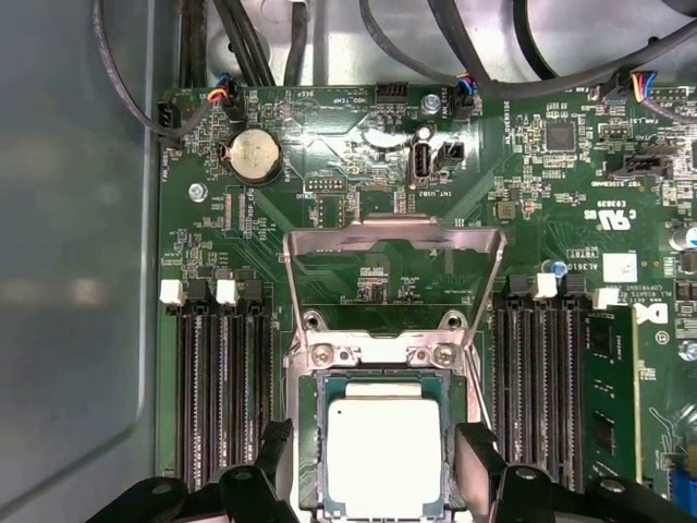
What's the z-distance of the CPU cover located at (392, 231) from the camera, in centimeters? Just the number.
16.9
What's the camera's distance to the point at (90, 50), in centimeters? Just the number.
13.4
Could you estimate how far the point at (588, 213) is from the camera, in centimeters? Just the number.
17.0
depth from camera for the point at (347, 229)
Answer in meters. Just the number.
0.169
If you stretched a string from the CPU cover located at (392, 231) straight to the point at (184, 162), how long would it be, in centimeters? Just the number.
8.9
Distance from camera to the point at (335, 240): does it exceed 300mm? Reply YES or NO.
NO
